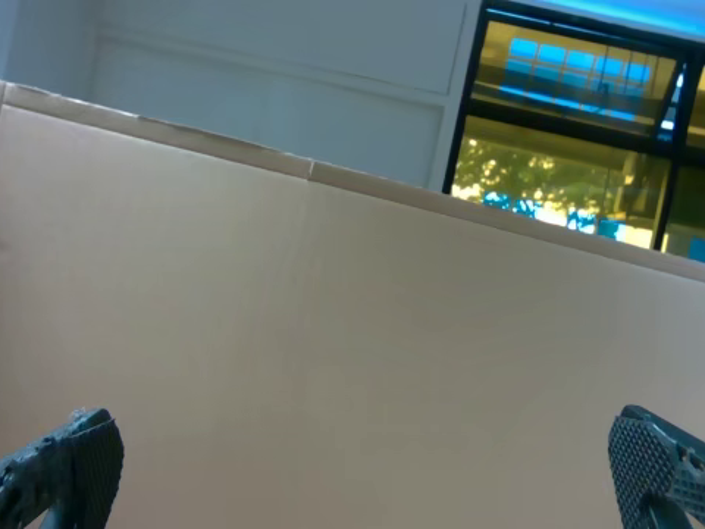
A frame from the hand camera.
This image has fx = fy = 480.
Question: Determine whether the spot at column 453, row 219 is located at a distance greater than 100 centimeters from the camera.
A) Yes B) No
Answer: B

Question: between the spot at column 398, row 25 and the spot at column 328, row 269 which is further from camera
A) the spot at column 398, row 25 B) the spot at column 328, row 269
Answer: A

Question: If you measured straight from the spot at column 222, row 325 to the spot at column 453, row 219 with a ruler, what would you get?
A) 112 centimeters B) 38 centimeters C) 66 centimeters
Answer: B

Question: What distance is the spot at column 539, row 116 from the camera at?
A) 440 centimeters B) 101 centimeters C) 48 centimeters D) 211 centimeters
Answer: D

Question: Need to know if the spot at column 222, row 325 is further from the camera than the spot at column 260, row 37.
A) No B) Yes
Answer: A

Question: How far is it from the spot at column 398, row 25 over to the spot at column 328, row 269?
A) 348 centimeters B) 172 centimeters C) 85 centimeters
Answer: B

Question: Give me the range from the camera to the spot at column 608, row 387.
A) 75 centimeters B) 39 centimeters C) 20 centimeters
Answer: A

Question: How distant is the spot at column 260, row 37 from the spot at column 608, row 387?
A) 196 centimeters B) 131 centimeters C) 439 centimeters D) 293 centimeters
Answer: A

